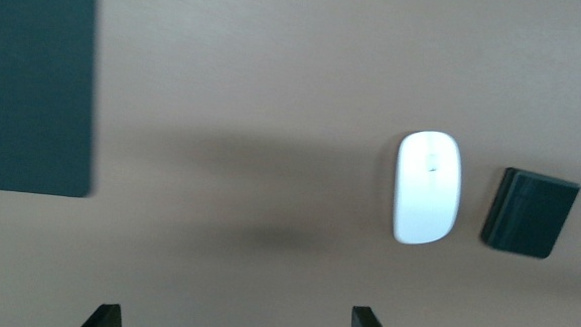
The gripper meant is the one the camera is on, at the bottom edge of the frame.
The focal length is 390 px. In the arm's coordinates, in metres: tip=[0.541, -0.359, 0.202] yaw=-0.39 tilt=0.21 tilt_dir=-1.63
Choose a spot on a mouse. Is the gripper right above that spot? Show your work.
Mouse: pixel (427, 170)
Where the gripper would land: (234, 170)
Error right in the picture: about 0.180 m
Error up in the picture: about -0.004 m
Picture right, in the arm's axes = (cos(yaw), sin(yaw)) = (cos(-0.39), sin(-0.39)) = (0.925, -0.380)
Picture up, in the arm's axes = (-sin(yaw), cos(yaw)) = (0.380, 0.925)
Move = error right * picture right + error up * picture up = 0.180 * (0.925, -0.380) + (-0.004) * (0.380, 0.925) = (0.165, -0.072) m
Goal = tip + move = (0.541, -0.359) + (0.165, -0.072) = (0.706, -0.431) m
Length of the move = sqrt(0.165^2 + (-0.072)^2) = 0.180 m
Lined up (within 0.02 m)? 0.180 >= 0.02, so no
